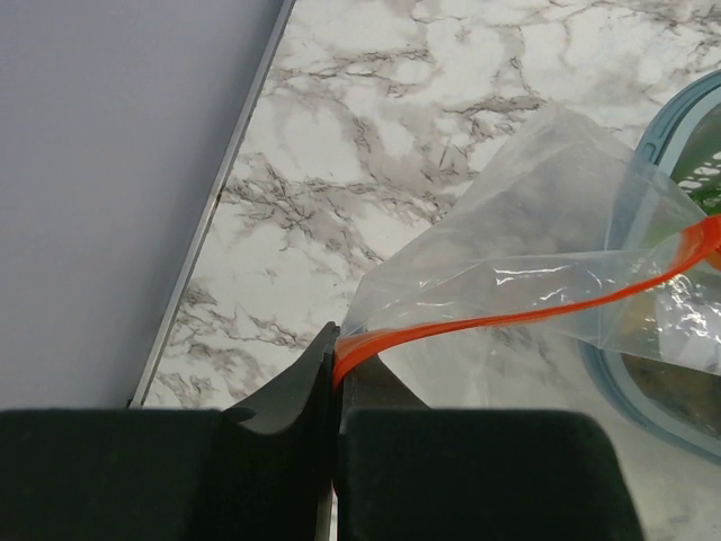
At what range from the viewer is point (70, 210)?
0.356m

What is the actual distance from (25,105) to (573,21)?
464 millimetres

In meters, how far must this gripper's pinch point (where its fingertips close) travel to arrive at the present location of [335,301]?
0.283

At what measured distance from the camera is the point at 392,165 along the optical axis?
1.430ft

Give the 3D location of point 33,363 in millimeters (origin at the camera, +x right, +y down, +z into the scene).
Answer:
(-282, 74, 372)

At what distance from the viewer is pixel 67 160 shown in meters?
0.339

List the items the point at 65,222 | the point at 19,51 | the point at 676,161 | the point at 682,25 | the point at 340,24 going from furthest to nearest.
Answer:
the point at 340,24
the point at 682,25
the point at 65,222
the point at 19,51
the point at 676,161

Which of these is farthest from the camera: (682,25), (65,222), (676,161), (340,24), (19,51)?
(340,24)

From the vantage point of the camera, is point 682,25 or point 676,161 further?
point 682,25

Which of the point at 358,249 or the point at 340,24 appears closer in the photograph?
the point at 358,249

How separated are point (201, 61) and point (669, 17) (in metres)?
0.439

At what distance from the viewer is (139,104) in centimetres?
38.0

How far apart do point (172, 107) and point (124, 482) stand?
1.497 ft

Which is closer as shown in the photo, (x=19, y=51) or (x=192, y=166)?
(x=19, y=51)

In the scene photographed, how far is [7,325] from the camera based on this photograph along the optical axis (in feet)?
1.115

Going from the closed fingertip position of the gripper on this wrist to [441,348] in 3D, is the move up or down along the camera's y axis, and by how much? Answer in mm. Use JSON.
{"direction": "down", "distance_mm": 47}

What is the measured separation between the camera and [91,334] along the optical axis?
41.8 cm

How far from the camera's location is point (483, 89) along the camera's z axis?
16.76 inches

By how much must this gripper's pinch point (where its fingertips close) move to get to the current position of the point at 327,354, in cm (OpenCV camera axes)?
(-0.2, 0.1, -4.0)

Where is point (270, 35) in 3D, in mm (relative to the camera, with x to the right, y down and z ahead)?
(-107, -274, 498)

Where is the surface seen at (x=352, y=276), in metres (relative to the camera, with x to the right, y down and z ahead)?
(-0.012, 0.000, 0.430)

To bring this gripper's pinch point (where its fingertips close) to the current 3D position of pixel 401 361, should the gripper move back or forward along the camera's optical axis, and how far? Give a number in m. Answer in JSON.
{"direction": "forward", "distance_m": 0.257}

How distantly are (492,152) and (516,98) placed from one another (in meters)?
0.057

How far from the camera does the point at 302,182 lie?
455 mm

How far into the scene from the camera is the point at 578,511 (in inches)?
1.13

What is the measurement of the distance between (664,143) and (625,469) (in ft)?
0.893

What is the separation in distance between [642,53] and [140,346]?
0.582 metres
